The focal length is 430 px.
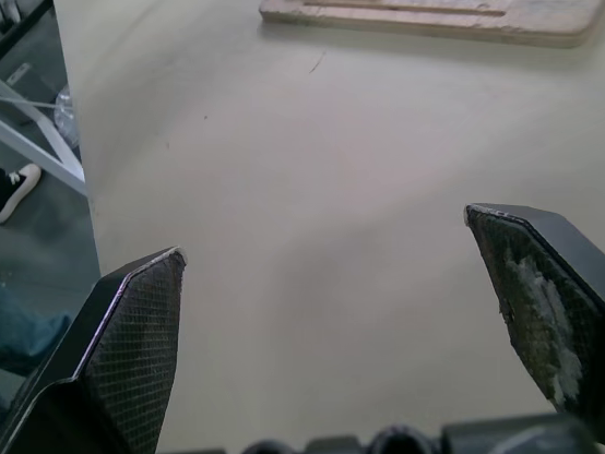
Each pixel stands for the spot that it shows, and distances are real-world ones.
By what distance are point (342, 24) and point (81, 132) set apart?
0.175 m

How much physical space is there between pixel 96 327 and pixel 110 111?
9.19 inches

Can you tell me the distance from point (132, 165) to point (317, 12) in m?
0.125

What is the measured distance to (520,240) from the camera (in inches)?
3.06

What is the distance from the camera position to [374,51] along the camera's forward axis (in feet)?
0.641

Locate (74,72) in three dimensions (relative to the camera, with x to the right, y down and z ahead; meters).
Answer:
(-0.170, -0.115, 0.311)

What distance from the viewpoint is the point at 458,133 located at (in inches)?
6.20

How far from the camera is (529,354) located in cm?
8.1

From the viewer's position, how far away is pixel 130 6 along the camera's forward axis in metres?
0.322

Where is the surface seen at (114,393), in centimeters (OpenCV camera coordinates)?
(-2.8, 2.5, 6.4)

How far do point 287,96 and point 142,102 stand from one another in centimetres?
10.1

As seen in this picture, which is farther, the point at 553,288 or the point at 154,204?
the point at 154,204

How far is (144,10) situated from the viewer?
1.011 feet

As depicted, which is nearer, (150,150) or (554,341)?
(554,341)

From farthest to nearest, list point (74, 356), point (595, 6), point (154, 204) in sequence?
point (154, 204) > point (595, 6) > point (74, 356)

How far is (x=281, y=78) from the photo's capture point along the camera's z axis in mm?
211

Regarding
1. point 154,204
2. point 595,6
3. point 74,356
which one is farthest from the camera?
point 154,204

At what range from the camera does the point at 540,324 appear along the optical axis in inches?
2.96

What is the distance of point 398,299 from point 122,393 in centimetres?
9.0

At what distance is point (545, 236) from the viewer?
73 mm

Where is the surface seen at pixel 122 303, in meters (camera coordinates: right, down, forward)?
(-0.030, 0.013, 0.071)

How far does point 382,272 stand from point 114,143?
18.1 centimetres
